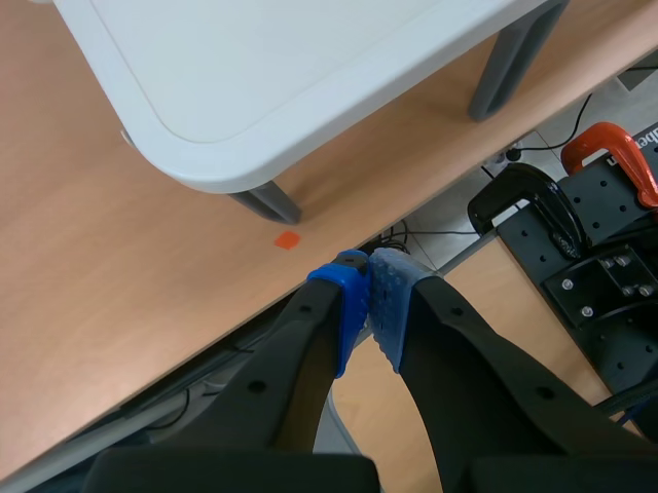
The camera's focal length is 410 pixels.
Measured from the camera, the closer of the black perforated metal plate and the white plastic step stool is the white plastic step stool.
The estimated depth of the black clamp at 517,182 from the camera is 16.4 in.
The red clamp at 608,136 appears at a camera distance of 15.6 in.
